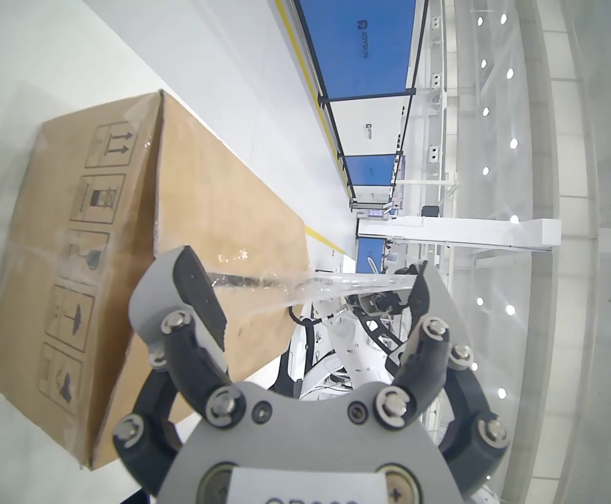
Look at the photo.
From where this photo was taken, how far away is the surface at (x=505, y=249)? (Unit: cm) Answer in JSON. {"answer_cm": 558}
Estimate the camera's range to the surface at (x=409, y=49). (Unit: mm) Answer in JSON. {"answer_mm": 1985}
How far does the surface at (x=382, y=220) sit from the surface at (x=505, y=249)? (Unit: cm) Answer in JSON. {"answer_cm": 316}
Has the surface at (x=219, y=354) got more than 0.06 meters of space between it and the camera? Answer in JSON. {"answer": true}
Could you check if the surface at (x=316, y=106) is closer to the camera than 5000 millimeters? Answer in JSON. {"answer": true}
